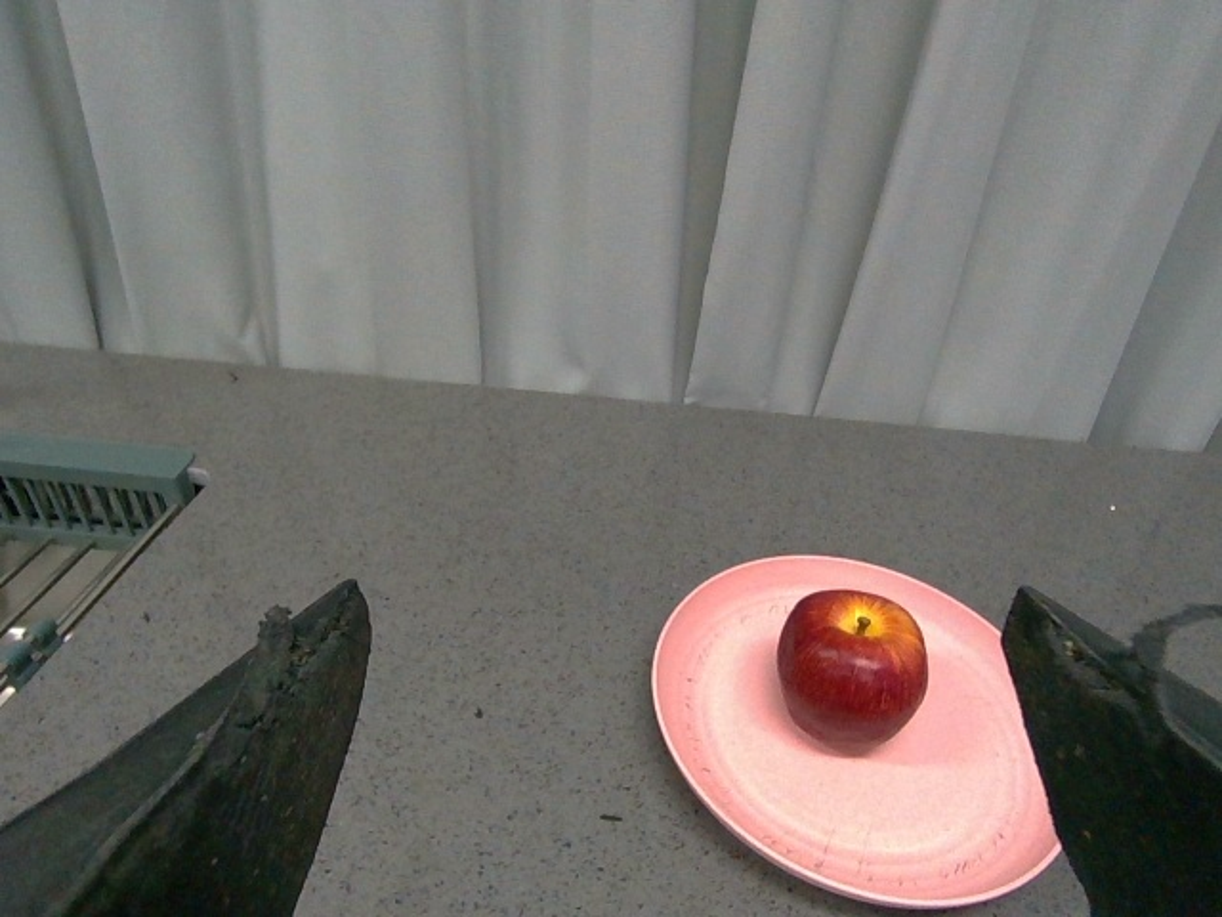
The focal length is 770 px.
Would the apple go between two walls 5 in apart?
yes
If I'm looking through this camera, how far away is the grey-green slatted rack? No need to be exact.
That's 24 in.
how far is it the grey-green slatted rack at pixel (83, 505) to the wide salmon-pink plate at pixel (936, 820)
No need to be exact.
Straight line: 25 in.
